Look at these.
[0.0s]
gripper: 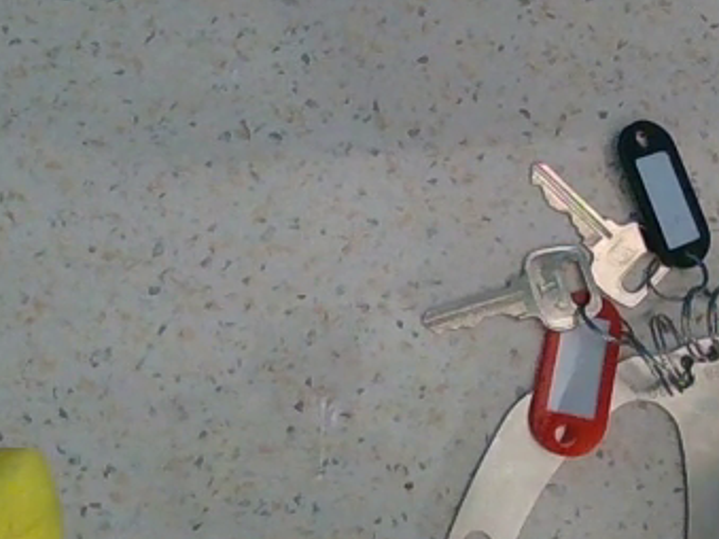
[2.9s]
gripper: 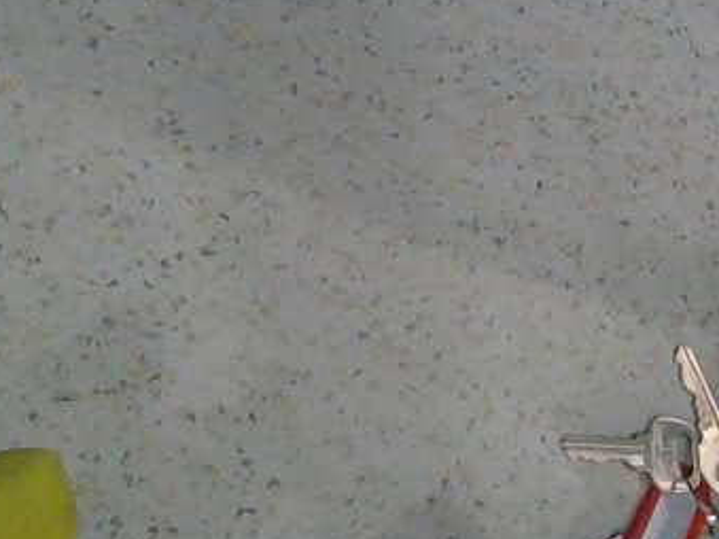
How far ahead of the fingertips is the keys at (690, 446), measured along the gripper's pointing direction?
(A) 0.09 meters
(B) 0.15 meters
B
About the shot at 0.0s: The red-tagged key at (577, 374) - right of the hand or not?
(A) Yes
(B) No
A
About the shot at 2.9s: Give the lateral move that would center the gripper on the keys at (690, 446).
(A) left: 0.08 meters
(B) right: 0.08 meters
B
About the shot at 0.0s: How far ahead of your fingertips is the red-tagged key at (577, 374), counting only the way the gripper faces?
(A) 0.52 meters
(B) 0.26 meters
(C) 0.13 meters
C
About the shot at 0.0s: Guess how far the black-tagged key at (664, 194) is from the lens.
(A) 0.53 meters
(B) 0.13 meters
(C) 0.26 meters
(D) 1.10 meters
C
